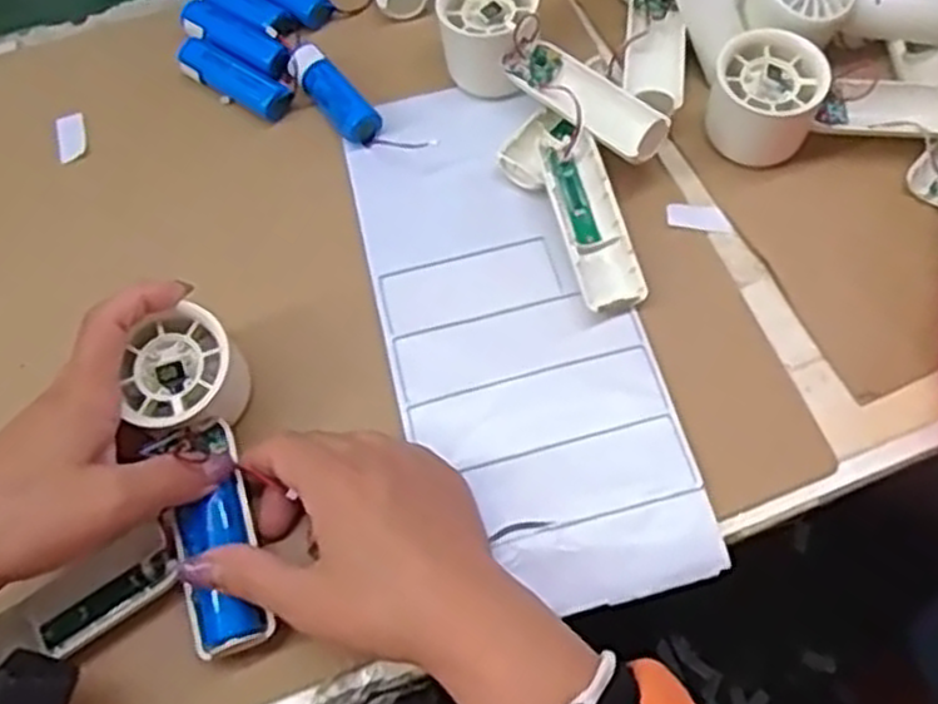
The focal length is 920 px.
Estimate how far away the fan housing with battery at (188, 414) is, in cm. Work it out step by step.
Endpoints: (179, 303), (217, 658)
True size ≈ 16.0 cm
Size in pixels = sqrt((217 - 179)^2 + (658 - 303)^2) = 357 px
Distance = focal length * true size / size in pixels = 920 * 16.0 / 357 = 41.2 cm
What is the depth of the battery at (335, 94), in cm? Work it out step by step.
Endpoints: (292, 51), (374, 141)
True size ≈ 7.1 cm
Size in pixels = sqrt((374 - 292)^2 + (141 - 51)^2) = 122 px
Distance = focal length * true size / size in pixels = 920 * 7.1 / 122 = 53.5 cm
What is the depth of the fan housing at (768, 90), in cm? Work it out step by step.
Endpoints: (768, 28), (768, 169)
True size ≈ 7.7 cm
Size in pixels = 169 - 28 = 141 px
Distance = focal length * true size / size in pixels = 920 * 7.7 / 141 = 50.2 cm
